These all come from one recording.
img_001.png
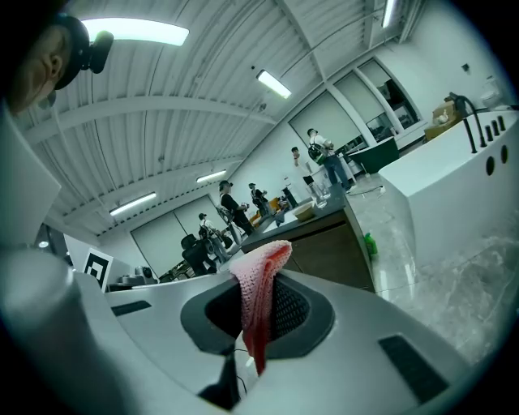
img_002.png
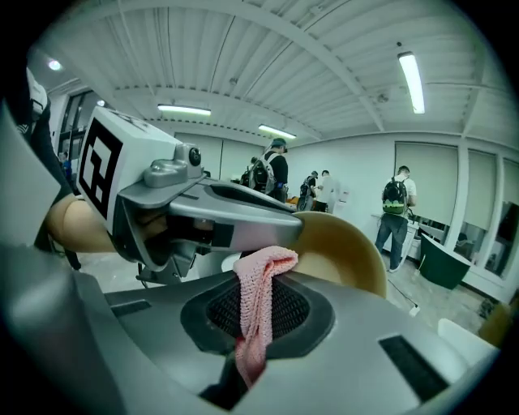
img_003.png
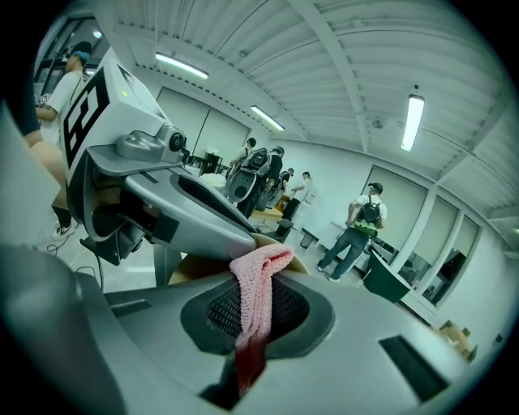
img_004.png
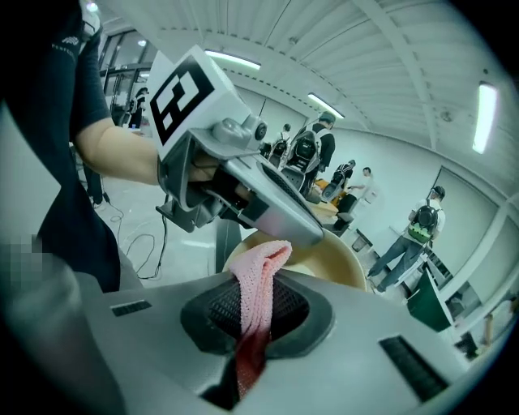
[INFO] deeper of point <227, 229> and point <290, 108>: Point <290, 108>
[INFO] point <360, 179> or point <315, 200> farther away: Point <360, 179>
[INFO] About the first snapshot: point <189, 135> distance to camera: 2.1 metres
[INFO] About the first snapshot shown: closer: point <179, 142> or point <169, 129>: Point <169, 129>
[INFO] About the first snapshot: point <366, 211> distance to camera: 1.4 metres
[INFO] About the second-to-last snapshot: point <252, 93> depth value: 2.2 metres
